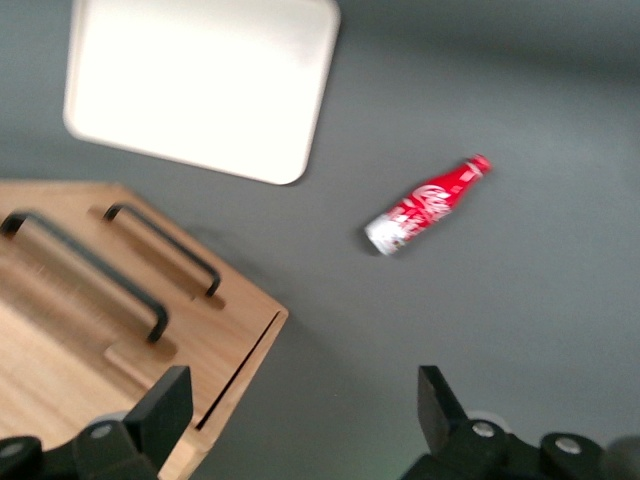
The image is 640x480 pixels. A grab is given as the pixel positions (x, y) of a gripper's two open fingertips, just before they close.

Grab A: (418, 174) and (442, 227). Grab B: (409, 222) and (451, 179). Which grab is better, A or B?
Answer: A

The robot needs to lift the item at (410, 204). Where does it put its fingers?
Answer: [[413, 182], [441, 222]]

